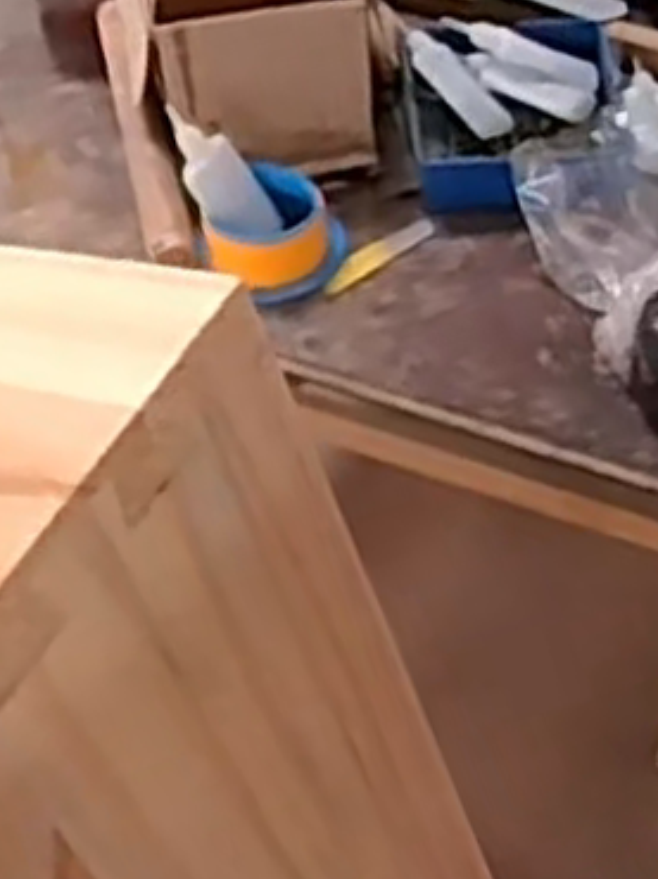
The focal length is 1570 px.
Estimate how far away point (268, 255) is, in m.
0.964
